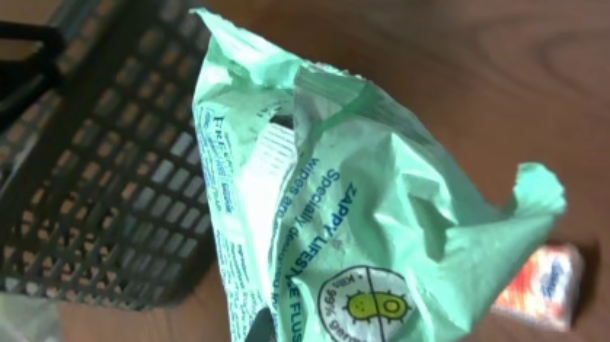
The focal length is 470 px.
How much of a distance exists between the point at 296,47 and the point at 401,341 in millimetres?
688

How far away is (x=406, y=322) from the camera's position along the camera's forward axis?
2.86 inches

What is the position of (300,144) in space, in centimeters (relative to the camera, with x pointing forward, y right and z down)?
(8.4, -0.1, -0.5)

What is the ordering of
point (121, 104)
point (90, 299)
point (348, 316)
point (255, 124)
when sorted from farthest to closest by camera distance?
point (90, 299)
point (121, 104)
point (255, 124)
point (348, 316)

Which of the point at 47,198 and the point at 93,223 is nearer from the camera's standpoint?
the point at 47,198

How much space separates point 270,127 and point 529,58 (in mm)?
420

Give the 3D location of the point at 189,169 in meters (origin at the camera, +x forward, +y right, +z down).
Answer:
(0.530, -0.130, -0.002)

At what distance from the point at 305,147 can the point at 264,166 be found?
1.2 centimetres

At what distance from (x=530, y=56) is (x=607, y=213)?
0.562 feet

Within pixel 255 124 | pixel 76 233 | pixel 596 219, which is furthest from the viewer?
pixel 76 233

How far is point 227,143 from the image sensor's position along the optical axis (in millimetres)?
104

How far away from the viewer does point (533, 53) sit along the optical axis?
1.454ft

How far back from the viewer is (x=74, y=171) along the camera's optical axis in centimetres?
45.4

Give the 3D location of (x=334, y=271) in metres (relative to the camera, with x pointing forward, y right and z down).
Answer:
(0.075, 0.005, 0.016)

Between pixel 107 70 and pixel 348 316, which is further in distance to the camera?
pixel 107 70

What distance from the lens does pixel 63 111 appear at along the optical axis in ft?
1.366

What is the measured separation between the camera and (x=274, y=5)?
2.756 feet

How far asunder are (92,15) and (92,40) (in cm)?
26.3

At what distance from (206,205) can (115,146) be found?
0.452 ft

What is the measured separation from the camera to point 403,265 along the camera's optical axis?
0.077 meters

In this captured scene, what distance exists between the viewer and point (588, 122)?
0.379m

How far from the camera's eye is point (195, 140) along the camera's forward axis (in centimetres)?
51.7
